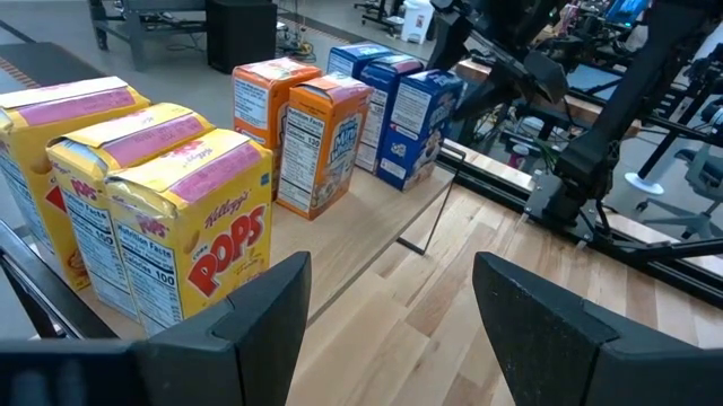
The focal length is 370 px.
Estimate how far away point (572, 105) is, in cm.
149.7
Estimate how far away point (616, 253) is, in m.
0.650
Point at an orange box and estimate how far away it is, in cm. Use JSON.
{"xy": [330, 99], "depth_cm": 28.3}
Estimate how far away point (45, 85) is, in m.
2.499
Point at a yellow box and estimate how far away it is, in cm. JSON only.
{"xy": [192, 197], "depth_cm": 16.5}
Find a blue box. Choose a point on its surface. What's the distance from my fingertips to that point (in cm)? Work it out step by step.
Where the fingertips would meet: pixel (397, 269), depth ≈ 11.0 cm
Blue box: pixel (430, 89), depth ≈ 35.5 cm
Forward = object depth − fingertip depth = 35.5 − 11.0 = 24.5 cm
Right of the fingertips ≈ 5.5 cm
Down from the fingertips ≈ -13.2 cm
Distance = √(forward² + right² + down²) = √(24.5² + 5.5² + (-13.2)²) = 28.4 cm
